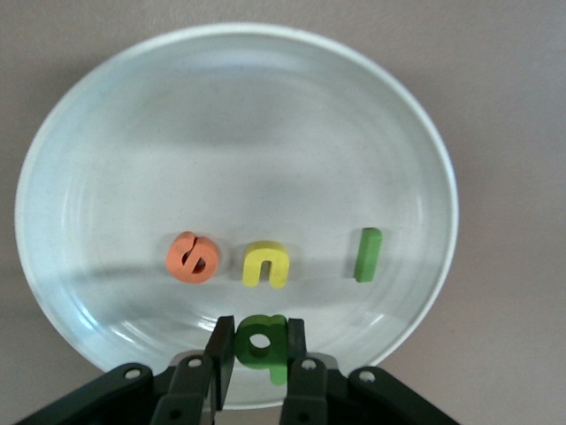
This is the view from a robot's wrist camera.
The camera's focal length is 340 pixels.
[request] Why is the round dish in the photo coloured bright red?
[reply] It is not red; it is whitish.
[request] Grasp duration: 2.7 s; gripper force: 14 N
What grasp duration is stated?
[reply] The stated grasp duration is 2.7 s.
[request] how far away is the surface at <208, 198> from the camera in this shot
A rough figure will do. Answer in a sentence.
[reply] Along the camera's viewing axis, the surface at <208, 198> is 17 cm out.
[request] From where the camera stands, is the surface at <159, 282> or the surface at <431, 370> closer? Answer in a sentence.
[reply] Of the surface at <159, 282> and the surface at <431, 370>, the lower depth value goes to the surface at <159, 282>.
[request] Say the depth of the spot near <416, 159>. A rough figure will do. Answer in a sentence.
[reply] In this image, the depth of the spot near <416, 159> is roughly 16 cm.
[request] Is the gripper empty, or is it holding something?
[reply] The gripper is holding a green letter-shaped piece between its jaws.
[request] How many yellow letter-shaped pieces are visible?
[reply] Only one.
